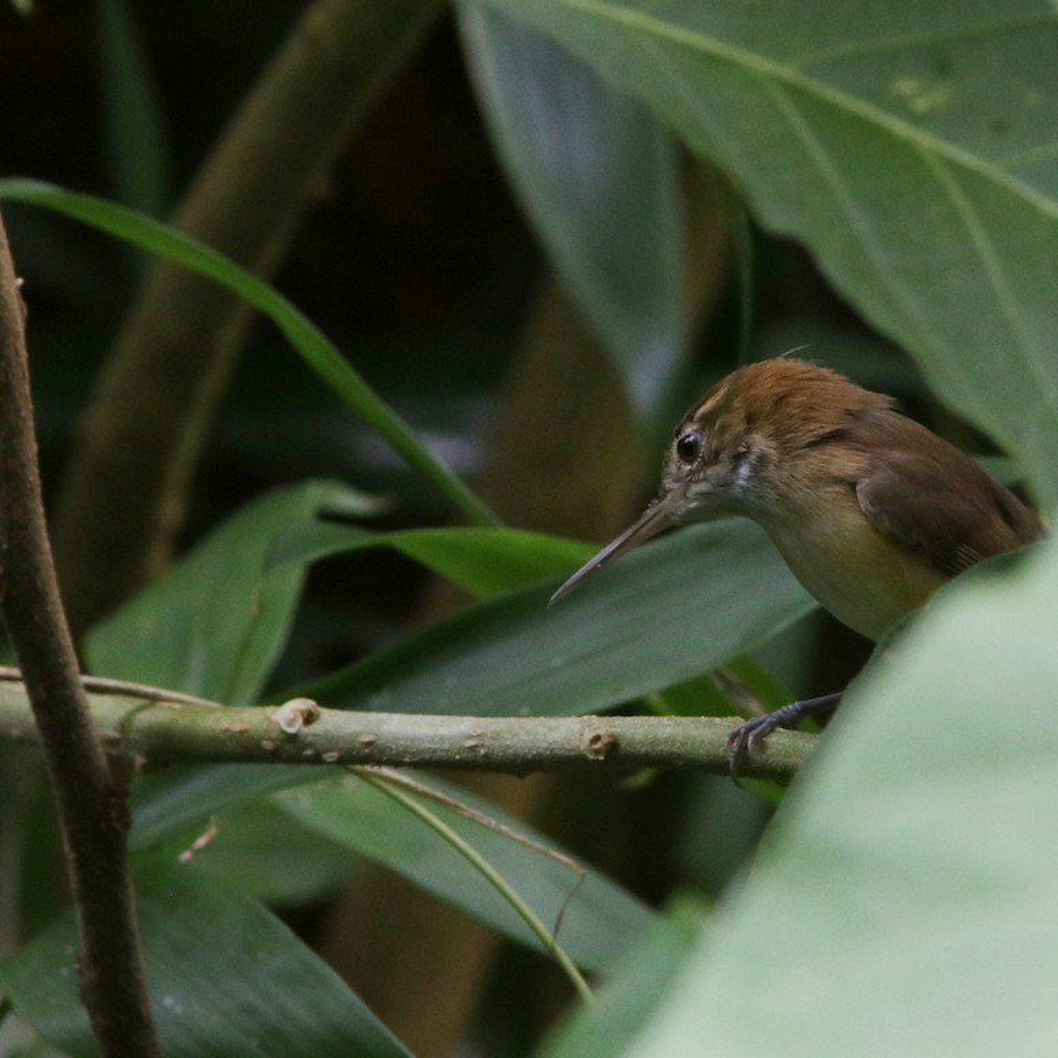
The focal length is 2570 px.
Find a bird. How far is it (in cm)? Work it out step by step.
Position in the image: (826, 499)
Edge pixels: (664, 460), (1032, 539)
Size in pixels = sqrt((1032 - 664)^2 + (539 - 460)^2) = 376 px
Physical size: about 5.8 cm
Depth = focal length * physical size / size in pixels = 2570 * 5.8 / 376 = 39.6 cm
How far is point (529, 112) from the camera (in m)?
0.452
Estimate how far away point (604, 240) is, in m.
0.460
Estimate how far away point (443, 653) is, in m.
0.318
